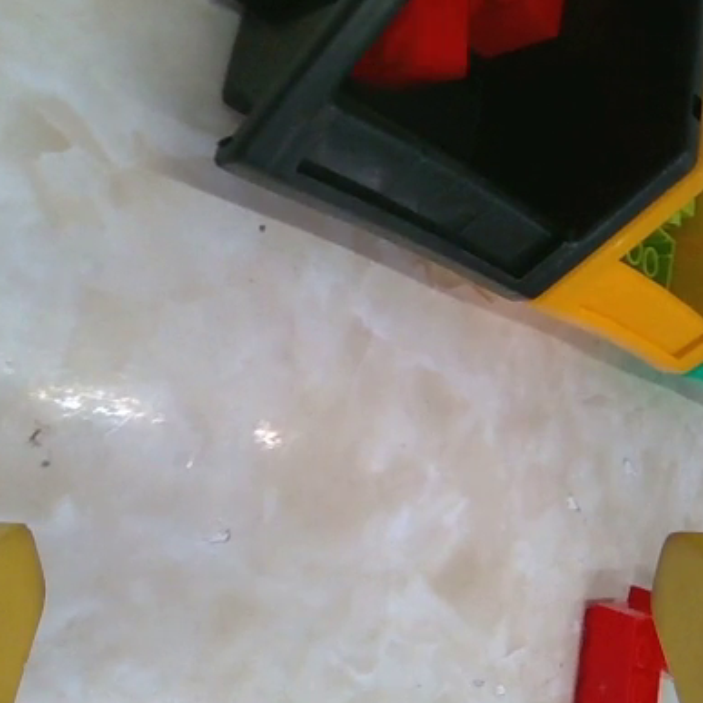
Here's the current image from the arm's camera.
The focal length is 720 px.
To aim the arm at the black container at (509, 169), jog it 54 mm right and 7 mm up.
Measured from the camera, the black container at (509, 169) is 242 mm away.
